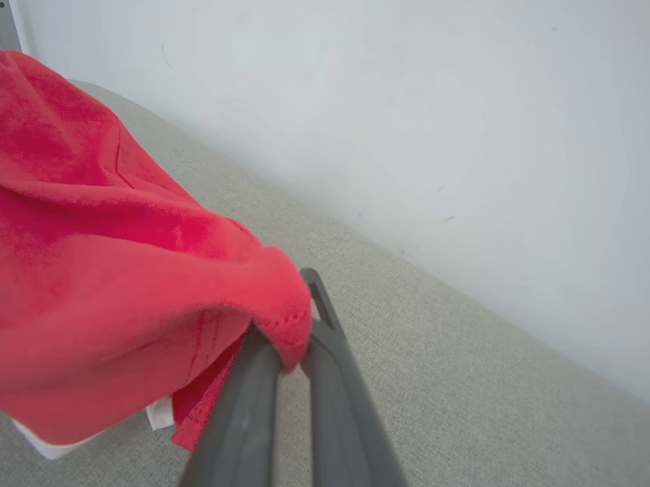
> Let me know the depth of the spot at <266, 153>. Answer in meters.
about 0.570 m
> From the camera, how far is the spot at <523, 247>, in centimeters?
about 44.5 cm
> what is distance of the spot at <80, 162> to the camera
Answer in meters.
about 0.179 m
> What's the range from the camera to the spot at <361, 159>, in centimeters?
about 49.2 cm
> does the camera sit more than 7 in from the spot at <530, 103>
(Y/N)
Y
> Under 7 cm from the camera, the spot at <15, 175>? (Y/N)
N
